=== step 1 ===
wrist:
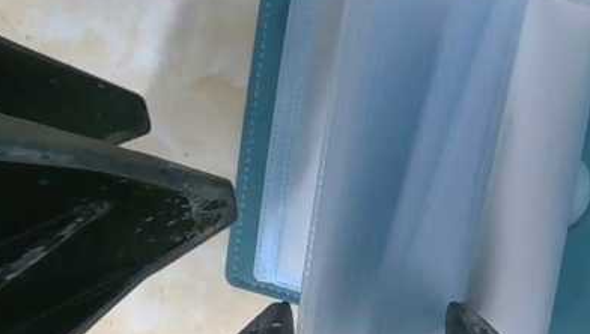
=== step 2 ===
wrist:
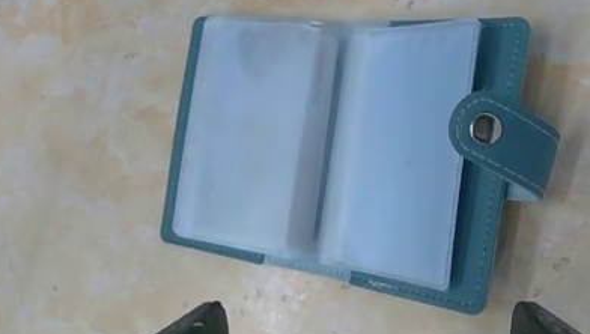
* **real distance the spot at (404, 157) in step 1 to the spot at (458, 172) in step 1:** 1.2 cm.
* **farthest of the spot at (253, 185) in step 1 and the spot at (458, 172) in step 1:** The spot at (253, 185) in step 1.
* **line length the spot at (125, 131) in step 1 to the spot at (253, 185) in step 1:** 4.1 cm.
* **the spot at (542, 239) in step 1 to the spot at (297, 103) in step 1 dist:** 8.0 cm.
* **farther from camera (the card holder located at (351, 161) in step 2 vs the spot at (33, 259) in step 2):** The spot at (33, 259) in step 2.
